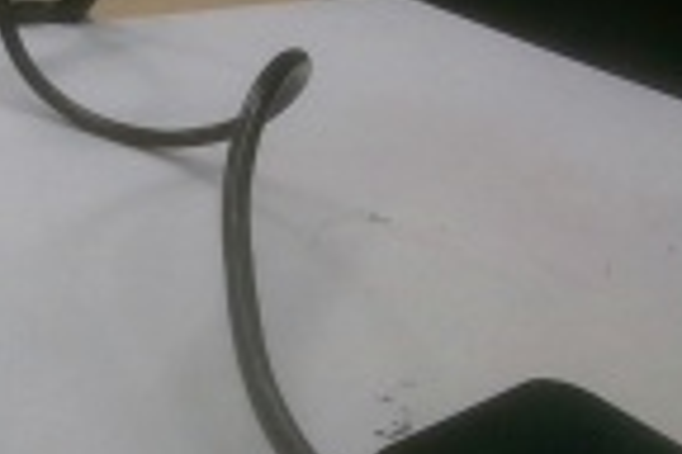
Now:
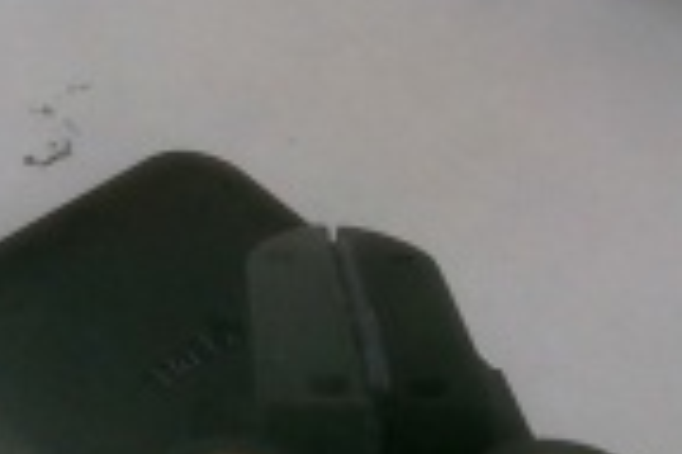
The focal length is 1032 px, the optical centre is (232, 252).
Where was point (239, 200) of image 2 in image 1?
[598, 409]
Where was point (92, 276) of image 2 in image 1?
[509, 443]
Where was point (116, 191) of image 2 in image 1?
[510, 397]
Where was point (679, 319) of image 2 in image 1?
out of view
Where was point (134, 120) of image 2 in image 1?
[455, 407]
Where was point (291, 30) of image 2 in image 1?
[568, 348]
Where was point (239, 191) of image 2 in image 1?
[596, 403]
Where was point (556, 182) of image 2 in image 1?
out of view
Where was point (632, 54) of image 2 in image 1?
out of view
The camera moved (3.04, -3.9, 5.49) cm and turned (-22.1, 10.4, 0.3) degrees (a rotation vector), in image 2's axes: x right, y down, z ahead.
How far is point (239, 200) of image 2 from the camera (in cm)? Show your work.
Same point in image 1: (598, 409)
Lens distortion: small
With the camera's turn undone = (598, 409) rotated by (22.1, -10.4, -0.3) degrees = (400, 5)
Shift in y = 5 − 200 = -195 px
Pixels from centre = 5 − 252 = -247 px
Depth = (focal length × move down − pixels from centre × move ahead) / shift = (1032 × (-3.9) − (-247) × 5.49) / (-195) = (-4024.8 − (-1356.03)) / (-195) = -2668.77 / (-195) = 13.7 cm
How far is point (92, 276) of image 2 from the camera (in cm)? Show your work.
Same point in image 1: (509, 443)
Lens distortion: small
With the camera's turn undone = (509, 443) rotated by (22.1, -10.4, -0.3) degrees = (314, 38)
Shift in y = 38 − 276 = -238 px
Pixels from centre = 38 − 252 = -214 px
Depth = (focal length × move down − pixels from centre × move ahead) / shift = (1032 × (-3.9) − (-214) × 5.49) / (-238) = (-4024.8 − (-1174.86)) / (-238) = -2849.94 / (-238) = 12.0 cm
